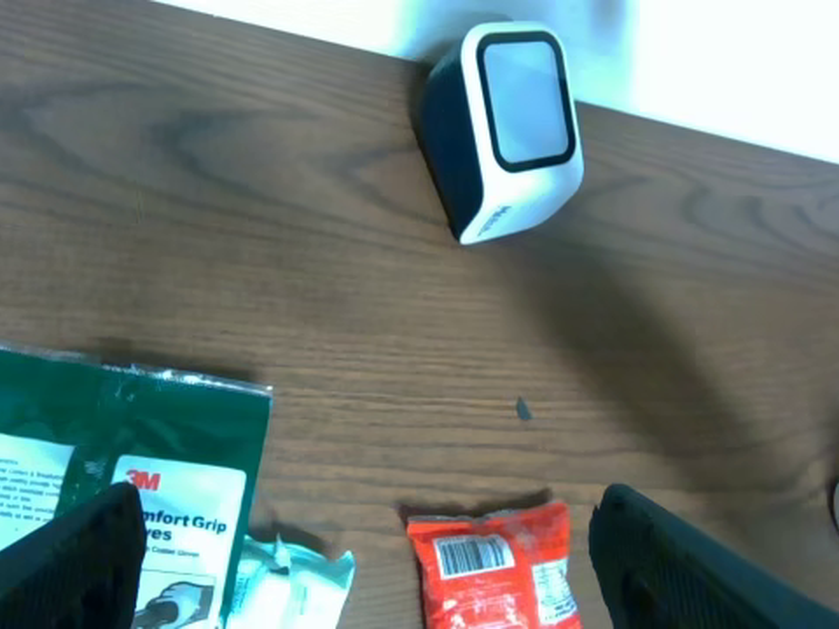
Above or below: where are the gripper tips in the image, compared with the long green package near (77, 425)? Below.
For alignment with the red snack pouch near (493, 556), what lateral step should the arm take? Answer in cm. Right by 7.2 cm.
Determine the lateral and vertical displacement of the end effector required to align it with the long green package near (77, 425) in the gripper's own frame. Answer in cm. Left by 13.5 cm; down by 9.2 cm.
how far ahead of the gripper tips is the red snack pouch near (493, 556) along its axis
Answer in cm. 15.3 cm.
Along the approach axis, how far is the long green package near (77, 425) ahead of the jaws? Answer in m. 0.145 m.
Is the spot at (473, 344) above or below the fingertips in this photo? Above.
